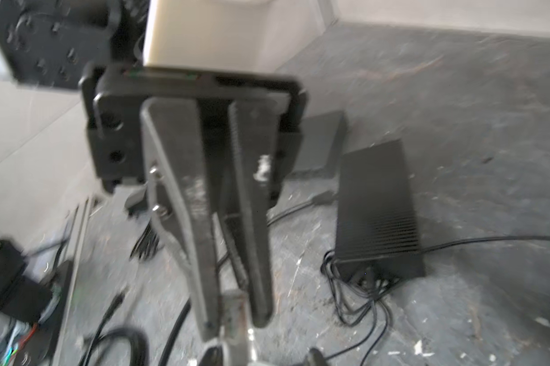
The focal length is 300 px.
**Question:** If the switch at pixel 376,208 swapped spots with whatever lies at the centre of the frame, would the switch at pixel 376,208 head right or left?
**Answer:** left

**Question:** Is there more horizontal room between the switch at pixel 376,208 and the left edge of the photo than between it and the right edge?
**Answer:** yes

